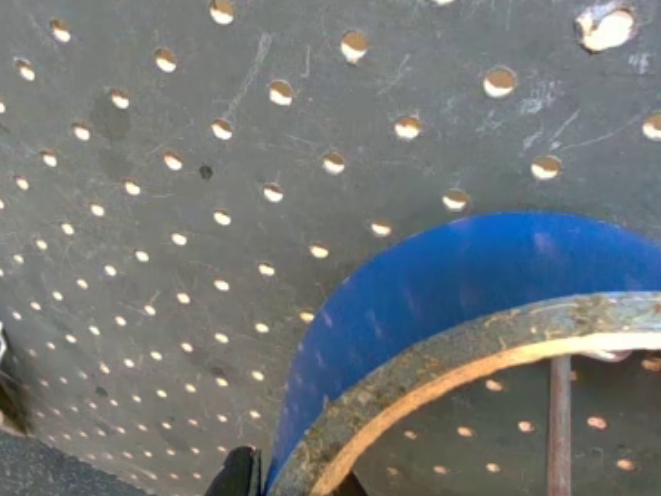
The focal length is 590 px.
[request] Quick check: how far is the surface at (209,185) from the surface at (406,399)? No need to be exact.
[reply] roughly 0.09 metres
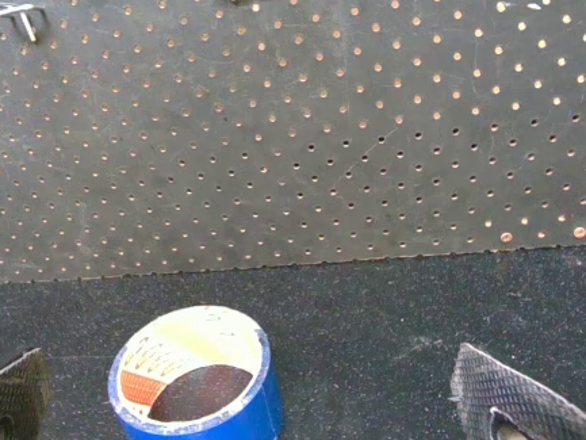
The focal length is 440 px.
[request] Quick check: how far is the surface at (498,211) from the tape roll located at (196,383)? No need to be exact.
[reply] roughly 0.25 metres
